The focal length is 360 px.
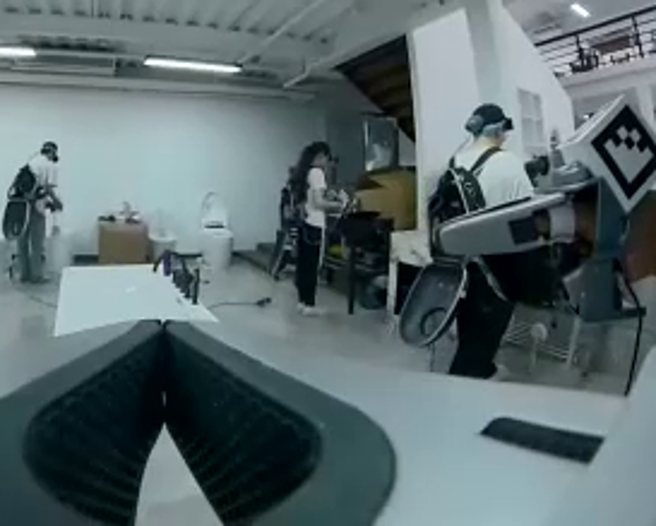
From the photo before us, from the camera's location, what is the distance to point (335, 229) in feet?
11.623

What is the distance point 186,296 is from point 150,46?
10.987 ft

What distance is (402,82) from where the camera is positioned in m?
4.623

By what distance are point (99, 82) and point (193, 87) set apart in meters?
1.282

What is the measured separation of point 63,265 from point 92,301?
2.894 m

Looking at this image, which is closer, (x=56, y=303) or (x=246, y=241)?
(x=56, y=303)

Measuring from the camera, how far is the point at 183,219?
194.97 inches

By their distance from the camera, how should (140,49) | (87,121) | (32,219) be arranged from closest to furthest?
1. (32,219)
2. (140,49)
3. (87,121)

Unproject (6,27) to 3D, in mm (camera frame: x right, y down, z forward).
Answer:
(-2967, -2152, 2010)

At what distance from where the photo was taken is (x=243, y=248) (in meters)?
5.619

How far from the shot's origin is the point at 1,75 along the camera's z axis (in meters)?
2.795

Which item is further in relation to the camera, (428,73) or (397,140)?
(397,140)

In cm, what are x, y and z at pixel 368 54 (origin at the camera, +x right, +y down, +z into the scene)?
(69.5, -260.5, 440.4)

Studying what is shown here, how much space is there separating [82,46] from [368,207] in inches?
153.53

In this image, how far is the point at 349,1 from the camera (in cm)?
316.0

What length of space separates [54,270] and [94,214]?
0.964 m

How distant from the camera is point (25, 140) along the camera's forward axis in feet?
11.173

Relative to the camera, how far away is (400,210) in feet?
12.973

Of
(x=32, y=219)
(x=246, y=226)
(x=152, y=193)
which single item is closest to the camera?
(x=32, y=219)

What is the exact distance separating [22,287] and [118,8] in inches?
127.12

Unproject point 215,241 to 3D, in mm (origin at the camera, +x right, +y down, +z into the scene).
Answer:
(-1539, -259, 5020)

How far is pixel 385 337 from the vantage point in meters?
3.245

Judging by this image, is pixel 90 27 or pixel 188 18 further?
pixel 188 18
